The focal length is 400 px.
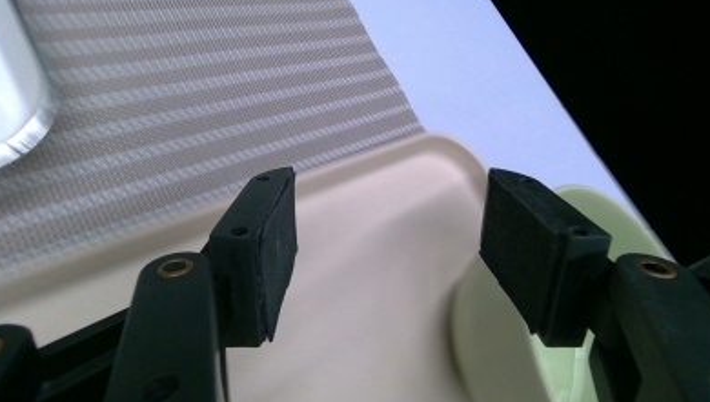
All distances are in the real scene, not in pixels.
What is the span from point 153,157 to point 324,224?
2.90 inches

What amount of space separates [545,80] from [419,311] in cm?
28.7

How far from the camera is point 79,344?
0.066m

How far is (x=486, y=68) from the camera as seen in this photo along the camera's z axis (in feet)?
0.998

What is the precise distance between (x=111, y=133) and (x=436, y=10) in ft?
0.813

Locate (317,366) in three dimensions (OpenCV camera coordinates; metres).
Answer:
(-0.014, 0.064, 0.152)

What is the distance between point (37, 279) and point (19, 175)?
3.8 cm

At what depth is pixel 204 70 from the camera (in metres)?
0.178

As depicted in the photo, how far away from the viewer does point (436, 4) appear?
304 millimetres

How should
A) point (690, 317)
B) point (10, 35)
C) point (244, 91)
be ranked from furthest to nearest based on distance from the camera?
point (244, 91) > point (10, 35) > point (690, 317)

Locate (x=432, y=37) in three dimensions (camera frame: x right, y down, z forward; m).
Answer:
(0.056, -0.118, 0.283)

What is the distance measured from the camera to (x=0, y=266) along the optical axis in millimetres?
120

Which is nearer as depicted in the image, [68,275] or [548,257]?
[548,257]

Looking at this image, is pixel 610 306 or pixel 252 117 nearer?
pixel 610 306

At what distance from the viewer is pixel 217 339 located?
0.059 m

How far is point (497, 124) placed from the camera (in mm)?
281

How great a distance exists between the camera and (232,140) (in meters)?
0.172

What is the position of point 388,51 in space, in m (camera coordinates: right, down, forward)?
(0.022, -0.095, 0.250)

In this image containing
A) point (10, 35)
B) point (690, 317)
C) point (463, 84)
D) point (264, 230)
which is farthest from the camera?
point (463, 84)

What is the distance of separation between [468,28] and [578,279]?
11.32 inches

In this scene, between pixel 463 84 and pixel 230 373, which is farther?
pixel 463 84

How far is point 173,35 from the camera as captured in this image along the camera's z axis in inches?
6.96
